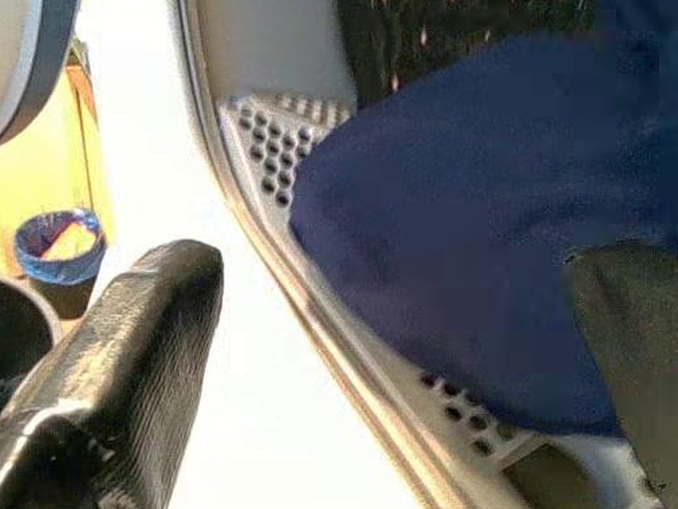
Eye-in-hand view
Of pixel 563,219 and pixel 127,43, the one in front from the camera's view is pixel 563,219.
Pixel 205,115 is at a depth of 0.223 m.
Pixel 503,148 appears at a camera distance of 0.151 m.
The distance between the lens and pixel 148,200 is 0.249 m.
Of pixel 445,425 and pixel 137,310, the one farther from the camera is pixel 445,425.
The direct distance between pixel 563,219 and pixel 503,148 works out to 0.029 m.
